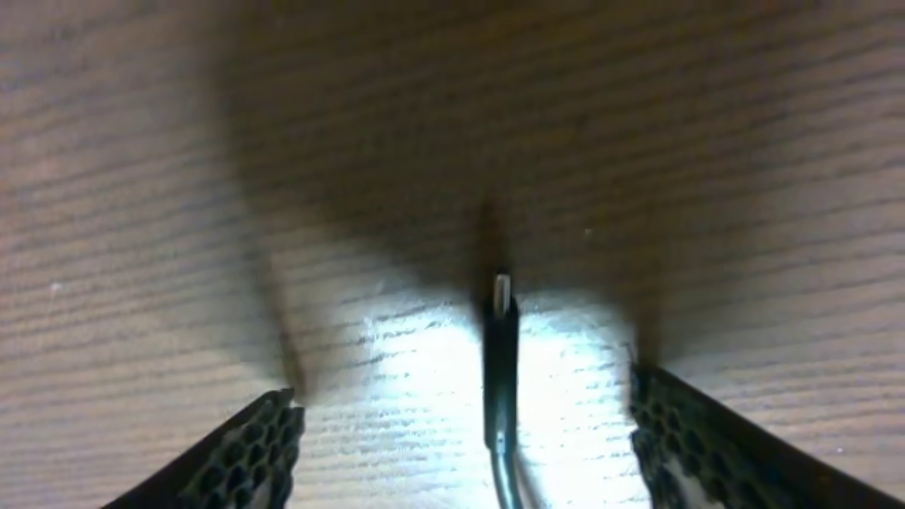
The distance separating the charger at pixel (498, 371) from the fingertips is 17 mm.
